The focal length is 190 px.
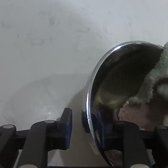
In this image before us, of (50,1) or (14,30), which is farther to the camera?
(50,1)

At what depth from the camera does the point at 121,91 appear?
0.513 ft

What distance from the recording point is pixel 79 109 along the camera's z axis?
19.0cm

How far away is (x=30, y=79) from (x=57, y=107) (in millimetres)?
39

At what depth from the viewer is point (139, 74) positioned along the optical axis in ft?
0.517

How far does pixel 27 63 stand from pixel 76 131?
0.280 ft

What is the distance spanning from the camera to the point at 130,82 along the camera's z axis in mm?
157

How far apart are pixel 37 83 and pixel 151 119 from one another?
114mm

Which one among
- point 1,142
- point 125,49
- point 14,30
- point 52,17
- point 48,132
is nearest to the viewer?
point 1,142

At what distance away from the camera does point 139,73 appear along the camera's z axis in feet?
0.515

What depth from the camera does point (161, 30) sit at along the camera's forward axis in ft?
0.917

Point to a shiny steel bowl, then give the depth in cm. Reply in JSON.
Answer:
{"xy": [118, 78], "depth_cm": 15.4}

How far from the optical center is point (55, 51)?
20.7cm

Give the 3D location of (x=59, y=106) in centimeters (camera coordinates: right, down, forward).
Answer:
(-2.4, 2.2, 18.5)

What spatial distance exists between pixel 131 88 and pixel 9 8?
172mm

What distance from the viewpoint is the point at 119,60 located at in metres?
0.149

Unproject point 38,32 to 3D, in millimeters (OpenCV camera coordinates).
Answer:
(-53, -59, 209)

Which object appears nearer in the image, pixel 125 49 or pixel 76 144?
pixel 125 49
